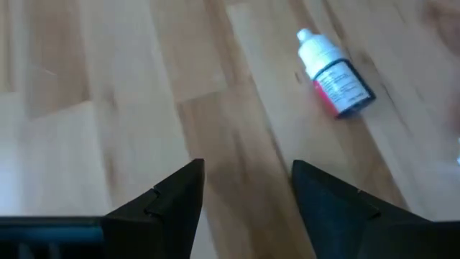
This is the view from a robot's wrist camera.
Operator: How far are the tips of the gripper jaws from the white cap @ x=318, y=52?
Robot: 2.5 inches
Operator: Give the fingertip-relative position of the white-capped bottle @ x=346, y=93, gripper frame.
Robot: 1.6 inches right / 1.4 inches up / 0.2 inches forward
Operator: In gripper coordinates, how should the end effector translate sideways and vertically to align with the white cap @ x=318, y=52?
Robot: 1.2 inches right / 2.1 inches up
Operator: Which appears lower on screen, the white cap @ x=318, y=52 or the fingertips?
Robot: the fingertips
